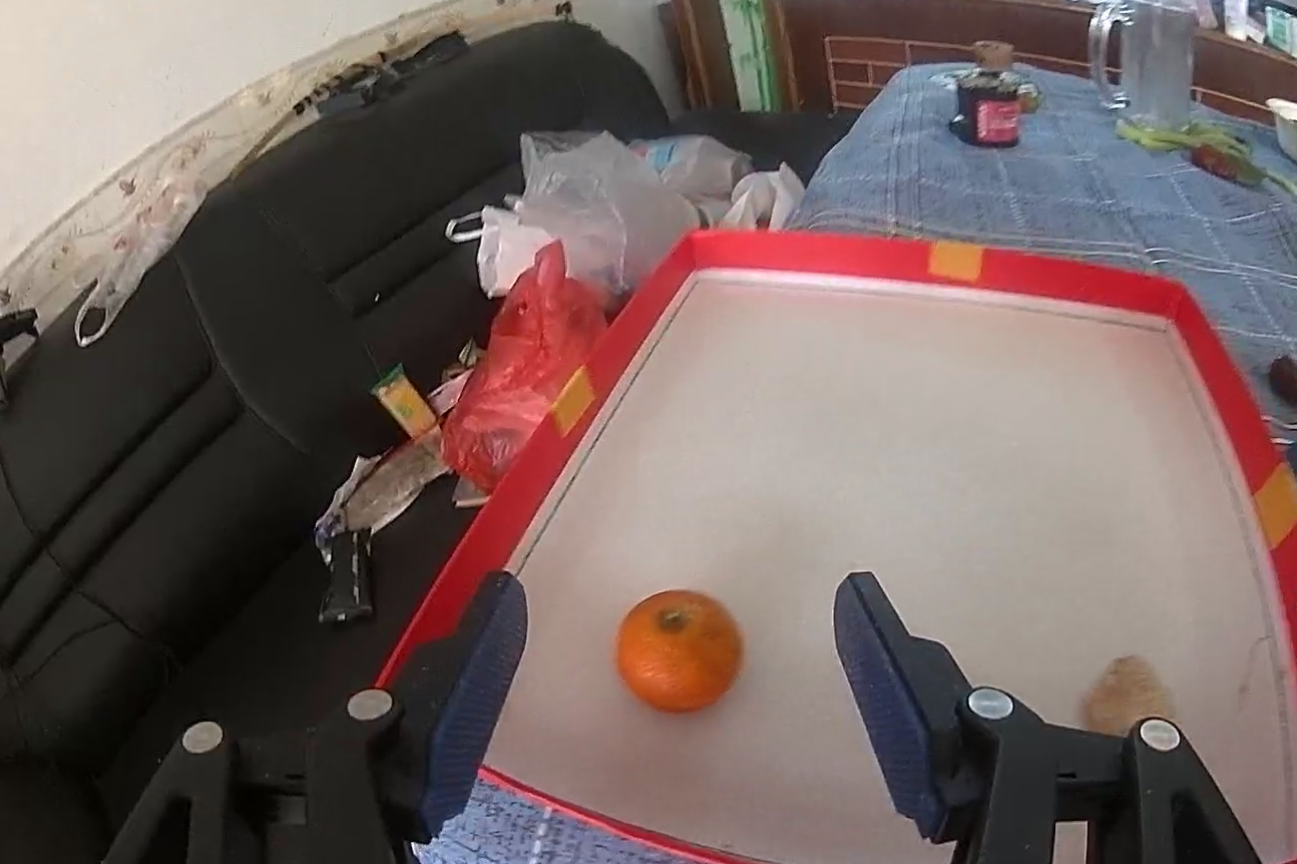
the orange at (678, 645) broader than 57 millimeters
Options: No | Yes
No
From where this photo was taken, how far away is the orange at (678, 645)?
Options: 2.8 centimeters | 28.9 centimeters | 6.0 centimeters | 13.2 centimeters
13.2 centimeters
